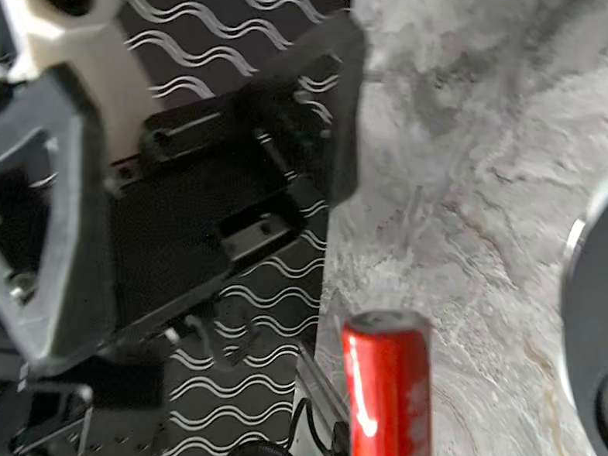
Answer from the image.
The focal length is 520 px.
Quick one: depth of the surface at (407, 203)?
1) 18.7 inches
2) 32.5 inches
Answer:
1
Quick one: depth of the surface at (190, 40)?
1) 27.1 inches
2) 58.1 inches
3) 39.7 inches
Answer:
1
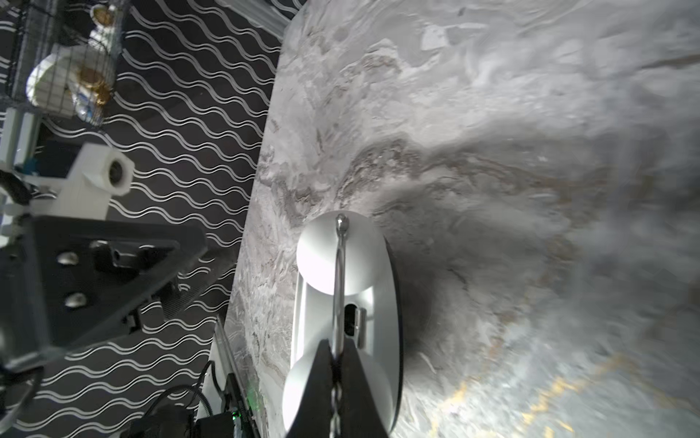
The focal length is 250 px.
Quick one: depth of the surface at (574, 53)?
1) 8.9 inches
2) 15.0 inches
3) 5.3 inches
Answer:
3
Quick one: depth of the surface at (405, 415)?
1) 7.0 inches
2) 3.6 inches
Answer:
1
